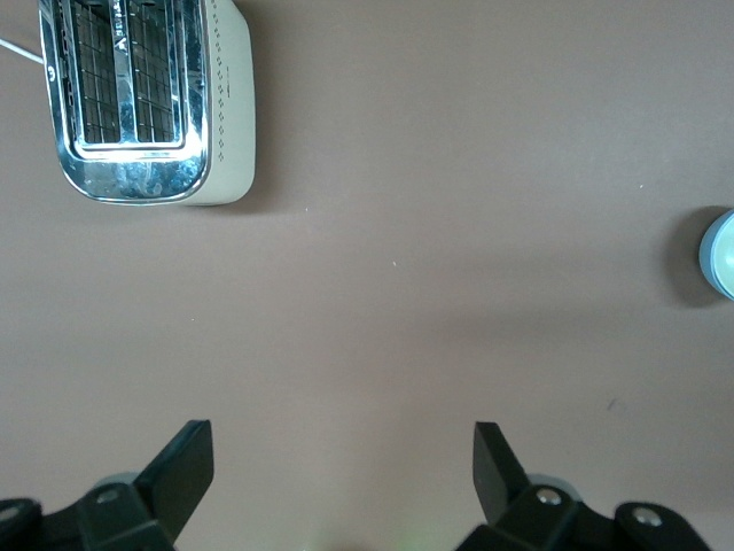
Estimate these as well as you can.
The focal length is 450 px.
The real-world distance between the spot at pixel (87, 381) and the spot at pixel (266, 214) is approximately 37.0 centimetres.
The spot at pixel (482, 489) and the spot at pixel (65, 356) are 70.4 centimetres apart.
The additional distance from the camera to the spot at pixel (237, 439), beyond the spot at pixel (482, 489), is 52.4 centimetres.
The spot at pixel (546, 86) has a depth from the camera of 56.8 centimetres.
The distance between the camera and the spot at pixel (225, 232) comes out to 61.1 centimetres.
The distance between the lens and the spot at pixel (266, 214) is 60.5 centimetres.
